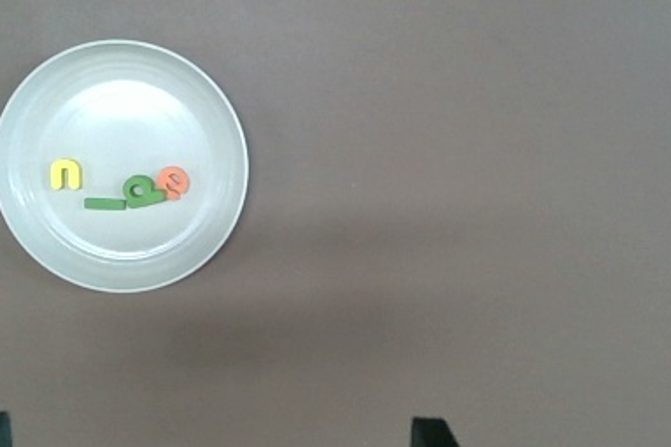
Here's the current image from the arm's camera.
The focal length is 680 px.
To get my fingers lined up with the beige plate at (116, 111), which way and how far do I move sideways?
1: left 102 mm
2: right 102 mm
1: left 102 mm
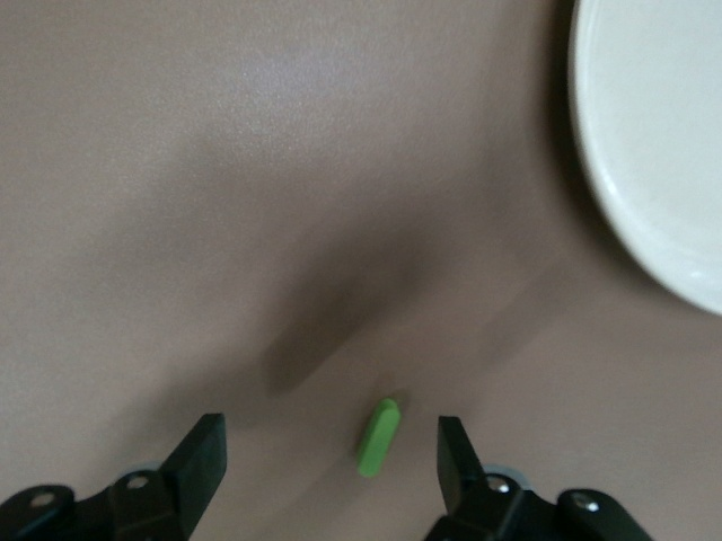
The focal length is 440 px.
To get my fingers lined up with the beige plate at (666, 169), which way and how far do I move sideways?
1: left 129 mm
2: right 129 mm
2: right 129 mm
